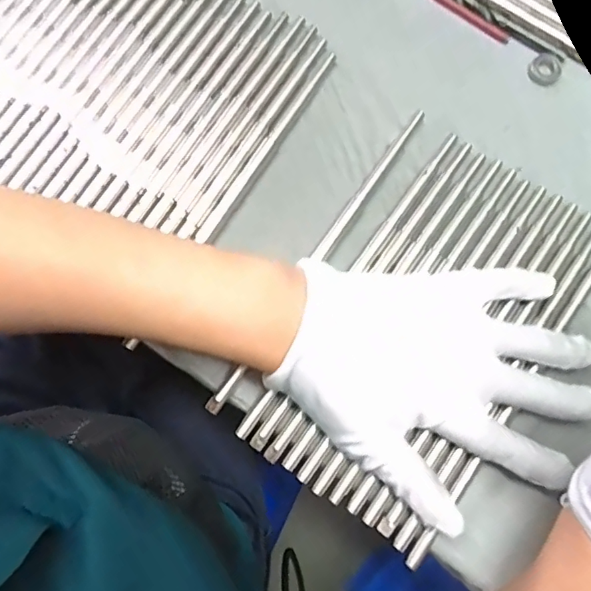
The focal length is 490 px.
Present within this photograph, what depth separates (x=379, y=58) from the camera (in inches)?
12.14

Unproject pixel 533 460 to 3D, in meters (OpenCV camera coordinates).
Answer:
(0.120, 0.083, 0.248)

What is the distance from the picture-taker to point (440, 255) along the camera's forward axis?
28.1cm

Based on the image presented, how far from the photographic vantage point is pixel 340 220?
0.943 feet

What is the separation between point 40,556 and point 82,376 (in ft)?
0.676

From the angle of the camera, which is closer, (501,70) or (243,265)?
(243,265)

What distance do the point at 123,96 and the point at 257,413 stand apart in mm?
206

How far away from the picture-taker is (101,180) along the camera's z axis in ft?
0.952

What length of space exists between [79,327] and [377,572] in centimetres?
82.5

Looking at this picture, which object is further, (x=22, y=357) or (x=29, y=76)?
(x=22, y=357)

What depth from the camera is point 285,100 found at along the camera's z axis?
30.0 centimetres

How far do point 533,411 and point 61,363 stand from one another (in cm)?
33.3

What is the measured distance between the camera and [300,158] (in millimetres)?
296

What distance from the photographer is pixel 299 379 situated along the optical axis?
0.230m

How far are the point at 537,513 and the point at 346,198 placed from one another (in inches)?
7.87

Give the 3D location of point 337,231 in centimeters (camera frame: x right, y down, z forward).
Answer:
(2.5, -3.7, 28.6)

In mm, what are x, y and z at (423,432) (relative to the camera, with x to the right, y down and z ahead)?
(69, 74, 265)

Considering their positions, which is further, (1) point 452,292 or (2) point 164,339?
(1) point 452,292

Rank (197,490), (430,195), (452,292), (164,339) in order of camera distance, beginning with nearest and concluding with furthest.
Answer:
(164,339)
(452,292)
(430,195)
(197,490)

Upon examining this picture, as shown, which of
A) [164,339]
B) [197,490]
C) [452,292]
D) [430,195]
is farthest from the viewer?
[197,490]

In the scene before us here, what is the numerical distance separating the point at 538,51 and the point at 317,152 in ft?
0.504

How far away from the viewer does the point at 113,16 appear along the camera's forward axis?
30.9 cm

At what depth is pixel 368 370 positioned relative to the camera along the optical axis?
23.8cm
